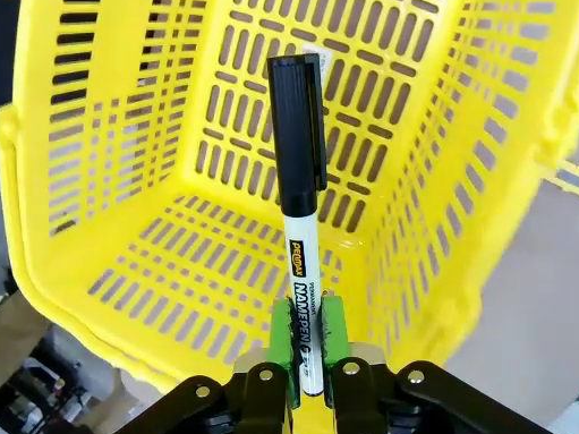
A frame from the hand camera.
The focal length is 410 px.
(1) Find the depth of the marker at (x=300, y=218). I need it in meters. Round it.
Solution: It's 0.13 m away.
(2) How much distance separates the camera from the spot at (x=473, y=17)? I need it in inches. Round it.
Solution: It's about 9 in away.
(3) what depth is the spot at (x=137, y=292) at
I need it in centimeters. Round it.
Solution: The depth is 28 cm.
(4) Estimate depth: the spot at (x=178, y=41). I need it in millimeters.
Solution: Roughly 288 mm.
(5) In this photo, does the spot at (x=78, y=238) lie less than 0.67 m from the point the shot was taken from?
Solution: Yep
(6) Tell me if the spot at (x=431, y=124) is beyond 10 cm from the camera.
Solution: Yep
